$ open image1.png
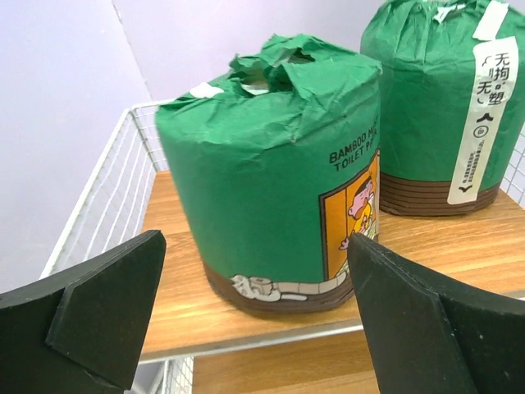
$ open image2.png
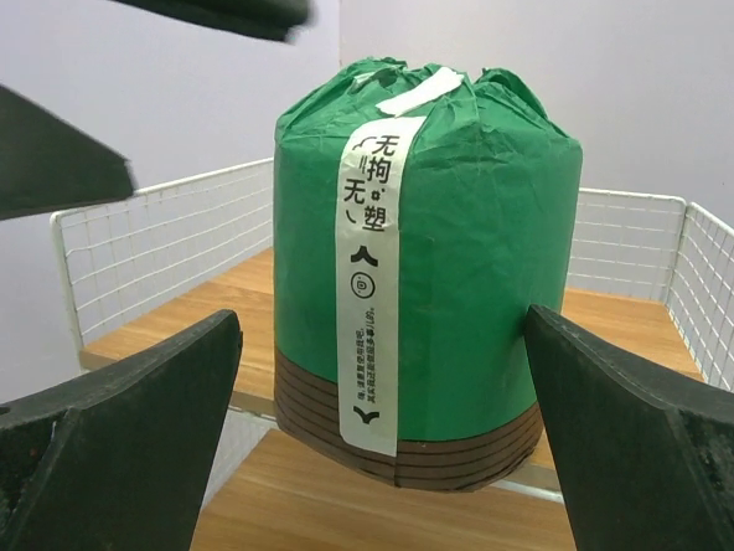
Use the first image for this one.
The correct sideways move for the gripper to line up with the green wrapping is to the right.
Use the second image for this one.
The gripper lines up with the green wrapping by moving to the right.
